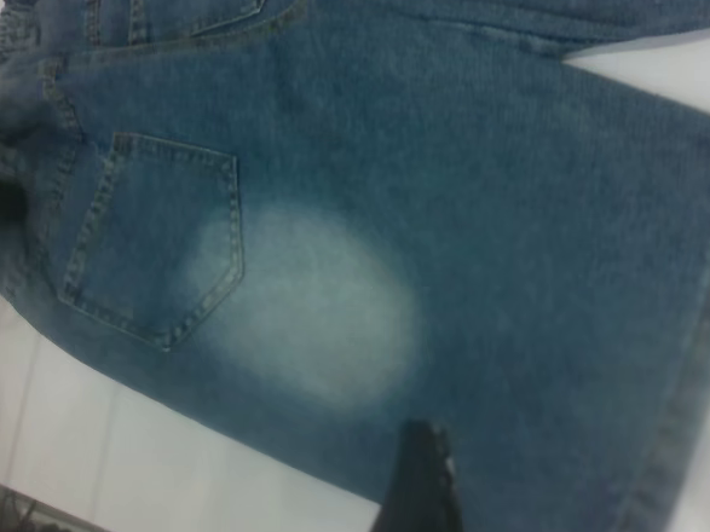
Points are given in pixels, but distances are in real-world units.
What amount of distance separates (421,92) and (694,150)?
0.421 feet

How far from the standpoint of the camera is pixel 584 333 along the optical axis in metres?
0.307

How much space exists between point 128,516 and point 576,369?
0.898 ft

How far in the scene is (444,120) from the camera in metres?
0.357

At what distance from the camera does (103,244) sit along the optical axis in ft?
1.489

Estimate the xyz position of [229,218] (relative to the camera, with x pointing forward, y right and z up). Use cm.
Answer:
(41.3, -7.1, 2.7)

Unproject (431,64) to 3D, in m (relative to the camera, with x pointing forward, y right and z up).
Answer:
(0.364, 0.037, 0.099)

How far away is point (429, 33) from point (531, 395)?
182mm

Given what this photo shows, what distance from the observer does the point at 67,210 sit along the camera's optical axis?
1.552 ft

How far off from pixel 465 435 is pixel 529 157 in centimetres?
12.7

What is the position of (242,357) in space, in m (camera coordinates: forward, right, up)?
(0.396, -0.061, -0.050)

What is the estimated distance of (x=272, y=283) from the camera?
39.4 centimetres

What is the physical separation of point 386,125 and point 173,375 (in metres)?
0.185

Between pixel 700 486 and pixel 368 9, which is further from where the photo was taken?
pixel 368 9

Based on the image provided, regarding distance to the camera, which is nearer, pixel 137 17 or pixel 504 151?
pixel 504 151

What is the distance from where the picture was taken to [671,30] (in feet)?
1.008

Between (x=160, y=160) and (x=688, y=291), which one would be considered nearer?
(x=688, y=291)

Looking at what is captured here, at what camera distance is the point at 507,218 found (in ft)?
1.089

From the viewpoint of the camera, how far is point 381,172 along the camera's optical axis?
14.55 inches

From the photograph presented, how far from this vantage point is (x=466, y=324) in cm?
33.3

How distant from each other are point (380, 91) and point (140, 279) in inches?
7.15
